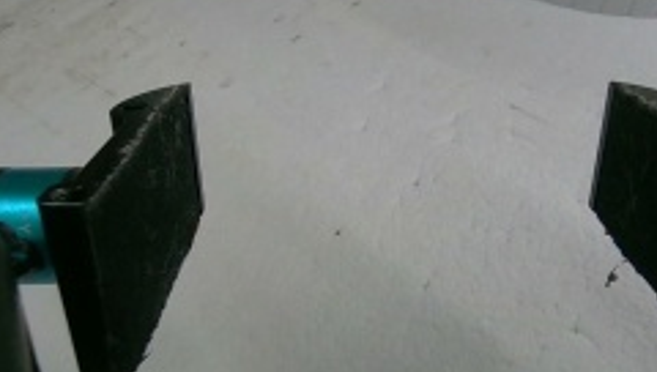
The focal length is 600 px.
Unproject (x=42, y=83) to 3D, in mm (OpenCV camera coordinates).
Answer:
(-106, -38, 223)

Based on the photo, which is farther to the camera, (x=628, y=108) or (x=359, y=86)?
(x=359, y=86)

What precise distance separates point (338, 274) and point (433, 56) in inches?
3.58

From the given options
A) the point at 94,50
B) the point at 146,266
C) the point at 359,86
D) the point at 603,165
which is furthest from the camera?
the point at 94,50

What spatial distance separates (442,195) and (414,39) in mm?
71

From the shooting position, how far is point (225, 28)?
0.755 ft

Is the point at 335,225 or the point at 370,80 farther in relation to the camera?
the point at 370,80

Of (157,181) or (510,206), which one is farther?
(510,206)

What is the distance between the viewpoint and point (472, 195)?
17.0 centimetres

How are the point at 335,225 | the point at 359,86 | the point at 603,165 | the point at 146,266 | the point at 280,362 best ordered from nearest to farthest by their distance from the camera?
the point at 146,266
the point at 603,165
the point at 280,362
the point at 335,225
the point at 359,86

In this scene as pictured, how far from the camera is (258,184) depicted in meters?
0.181

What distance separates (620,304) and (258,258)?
9.4 centimetres

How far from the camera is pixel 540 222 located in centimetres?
16.2

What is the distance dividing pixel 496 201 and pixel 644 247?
0.072m

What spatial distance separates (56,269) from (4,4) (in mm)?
232

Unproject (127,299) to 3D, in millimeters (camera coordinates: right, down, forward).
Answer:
(-27, 15, 83)

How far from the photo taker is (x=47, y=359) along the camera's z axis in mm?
154

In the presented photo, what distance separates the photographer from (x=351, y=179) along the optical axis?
0.179 metres

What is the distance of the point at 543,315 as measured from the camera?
0.146m

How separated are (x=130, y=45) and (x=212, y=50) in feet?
0.114

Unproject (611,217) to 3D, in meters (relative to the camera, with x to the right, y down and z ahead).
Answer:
(0.052, 0.006, 0.108)

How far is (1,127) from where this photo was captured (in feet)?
0.693

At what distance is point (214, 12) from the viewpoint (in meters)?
0.238
